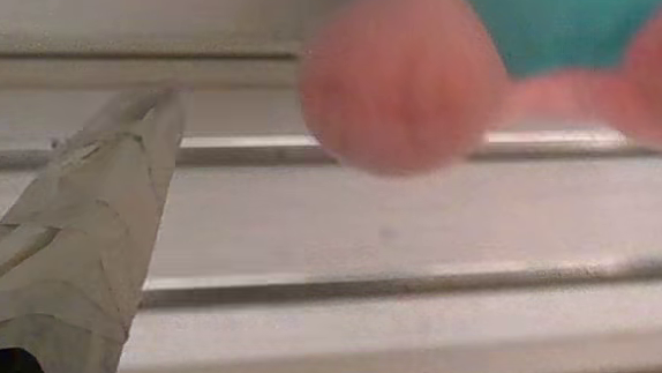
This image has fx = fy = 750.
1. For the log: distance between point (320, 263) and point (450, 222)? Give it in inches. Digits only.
1.7
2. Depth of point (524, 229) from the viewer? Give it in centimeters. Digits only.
23.6
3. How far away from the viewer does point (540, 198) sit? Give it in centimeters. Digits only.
23.7
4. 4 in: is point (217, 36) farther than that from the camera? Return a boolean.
True
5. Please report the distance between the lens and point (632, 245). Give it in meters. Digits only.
0.240
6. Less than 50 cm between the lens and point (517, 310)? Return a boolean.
True
